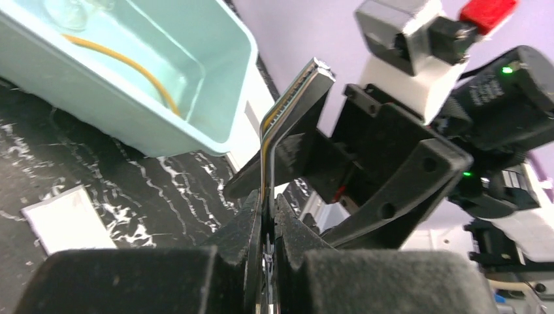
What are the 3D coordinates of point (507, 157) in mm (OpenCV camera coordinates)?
(186, -2, 219)

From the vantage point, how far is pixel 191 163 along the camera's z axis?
1.518 ft

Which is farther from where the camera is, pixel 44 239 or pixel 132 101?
pixel 44 239

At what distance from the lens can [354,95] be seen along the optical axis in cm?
19.8

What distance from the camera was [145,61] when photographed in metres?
0.429

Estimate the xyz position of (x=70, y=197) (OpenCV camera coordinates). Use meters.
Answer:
(-0.226, 0.042, 0.314)

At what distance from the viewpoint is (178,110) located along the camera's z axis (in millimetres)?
452

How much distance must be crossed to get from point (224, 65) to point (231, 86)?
2.44 inches

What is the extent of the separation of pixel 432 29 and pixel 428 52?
1.5 centimetres

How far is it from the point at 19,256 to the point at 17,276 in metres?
0.019

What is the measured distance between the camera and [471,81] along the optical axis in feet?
0.654

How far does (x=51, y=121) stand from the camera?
32.0 cm

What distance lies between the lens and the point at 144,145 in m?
0.361

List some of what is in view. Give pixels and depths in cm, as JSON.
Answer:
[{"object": "teal bin", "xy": [215, 127], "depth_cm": 36.4}]

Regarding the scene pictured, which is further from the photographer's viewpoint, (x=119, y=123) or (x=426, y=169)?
(x=119, y=123)

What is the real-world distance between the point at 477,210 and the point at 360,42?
1.595 ft

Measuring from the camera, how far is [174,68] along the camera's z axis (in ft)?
1.530

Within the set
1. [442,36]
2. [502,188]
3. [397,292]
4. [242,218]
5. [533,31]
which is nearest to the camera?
[397,292]
